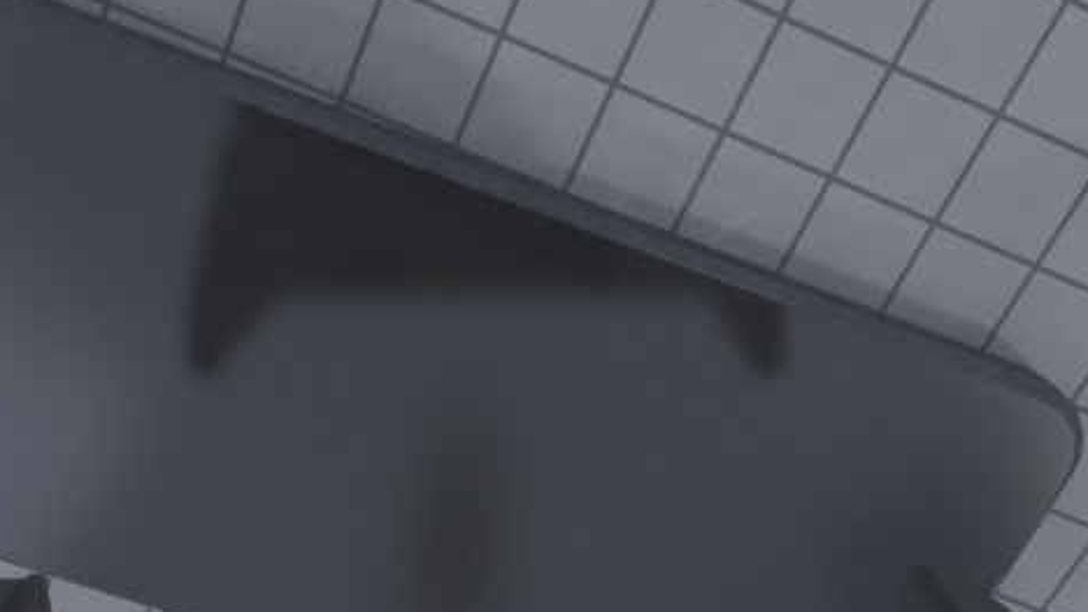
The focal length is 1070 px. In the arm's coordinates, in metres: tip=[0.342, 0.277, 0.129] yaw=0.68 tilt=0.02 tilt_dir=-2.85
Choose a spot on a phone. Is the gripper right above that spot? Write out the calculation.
Phone: pixel (405, 406)
Where the gripper would land: (479, 452)
Error right in the image ≈ -0.009 m
Error up in the image ≈ 0.007 m
Image right, in the arm's axes = (cos(yaw), sin(yaw)) = (cos(0.68), sin(0.68)) = (0.778, 0.629)
Image up, in the arm's axes = (-sin(yaw), cos(yaw)) = (-0.629, 0.778)
Move = error right × image right + error up × image up = -0.009 × (0.778, 0.629) + 0.007 × (-0.629, 0.778) = (-0.011, 0.000) m
New position = tip + move = (0.342, 0.277) + (-0.011, 0.000) = (0.331, 0.277) m
Distance to move = √((-0.011)² + 0.000²) = 0.011 m
Lined up (within 0.02 m)? 0.011 < 0.02, so yes
